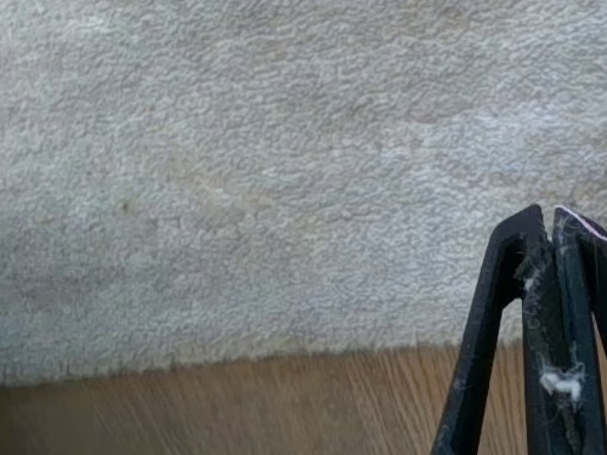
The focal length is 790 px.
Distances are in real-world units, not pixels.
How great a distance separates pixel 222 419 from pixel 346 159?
212 mm

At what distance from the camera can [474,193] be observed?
0.427 metres

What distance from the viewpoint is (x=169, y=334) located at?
1.748 ft

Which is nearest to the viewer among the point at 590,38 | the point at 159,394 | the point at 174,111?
the point at 590,38

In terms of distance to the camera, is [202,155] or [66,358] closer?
[202,155]

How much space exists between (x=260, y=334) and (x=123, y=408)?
0.134 metres

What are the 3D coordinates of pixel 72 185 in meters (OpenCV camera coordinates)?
(-0.134, -0.024, 0.520)

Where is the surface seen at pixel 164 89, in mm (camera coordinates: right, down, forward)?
(-74, -77, 477)

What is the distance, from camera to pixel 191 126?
479 millimetres

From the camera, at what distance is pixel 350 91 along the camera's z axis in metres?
0.440

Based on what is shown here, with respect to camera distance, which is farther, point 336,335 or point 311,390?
point 311,390

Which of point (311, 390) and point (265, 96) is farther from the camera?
point (311, 390)

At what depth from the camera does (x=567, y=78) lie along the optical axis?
39.5 cm

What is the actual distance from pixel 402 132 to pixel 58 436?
1.146ft

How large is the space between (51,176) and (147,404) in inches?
6.52

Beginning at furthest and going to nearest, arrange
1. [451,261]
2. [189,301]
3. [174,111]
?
[189,301] > [174,111] > [451,261]

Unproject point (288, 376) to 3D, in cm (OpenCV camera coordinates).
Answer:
(-0.9, 9.7, 52.6)

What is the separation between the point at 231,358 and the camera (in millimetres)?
522

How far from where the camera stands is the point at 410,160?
1.440 ft

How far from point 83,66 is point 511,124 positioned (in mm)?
245

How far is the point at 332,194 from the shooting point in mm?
462

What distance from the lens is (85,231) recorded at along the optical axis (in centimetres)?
52.8

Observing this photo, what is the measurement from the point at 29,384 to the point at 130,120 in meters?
0.221
